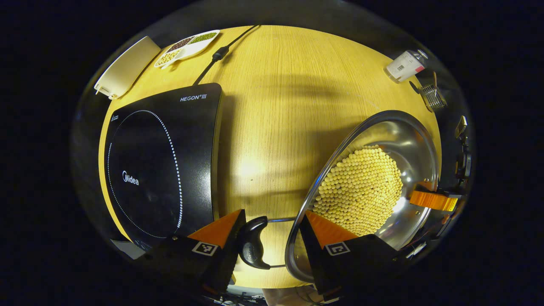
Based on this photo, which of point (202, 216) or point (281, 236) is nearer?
point (202, 216)

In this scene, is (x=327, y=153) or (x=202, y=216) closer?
(x=202, y=216)

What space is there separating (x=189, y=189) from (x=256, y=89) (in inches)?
6.23

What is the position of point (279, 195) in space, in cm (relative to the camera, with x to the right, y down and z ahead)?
(1.0, 5.4, 15.7)

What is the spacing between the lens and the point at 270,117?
0.518ft

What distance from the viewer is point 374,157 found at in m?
0.158

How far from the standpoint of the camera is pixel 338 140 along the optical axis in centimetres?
16.3

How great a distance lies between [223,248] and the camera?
0.210 ft

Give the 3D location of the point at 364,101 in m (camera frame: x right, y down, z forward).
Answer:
(0.151, -0.100, 0.165)

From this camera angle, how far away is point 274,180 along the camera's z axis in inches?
6.21

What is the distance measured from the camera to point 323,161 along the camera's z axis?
0.528 ft

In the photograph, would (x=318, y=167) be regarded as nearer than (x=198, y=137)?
No

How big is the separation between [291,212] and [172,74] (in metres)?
0.322

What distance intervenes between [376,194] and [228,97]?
27.0cm

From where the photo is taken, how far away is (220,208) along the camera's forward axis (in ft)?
0.509

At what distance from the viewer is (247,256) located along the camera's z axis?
0.083 m

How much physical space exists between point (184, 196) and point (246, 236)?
7.8cm

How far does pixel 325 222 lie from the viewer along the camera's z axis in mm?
98

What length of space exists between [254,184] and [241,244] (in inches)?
3.24

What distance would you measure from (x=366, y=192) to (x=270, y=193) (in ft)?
0.453

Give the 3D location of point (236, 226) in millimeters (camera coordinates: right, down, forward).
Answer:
(-31, 70, 102)
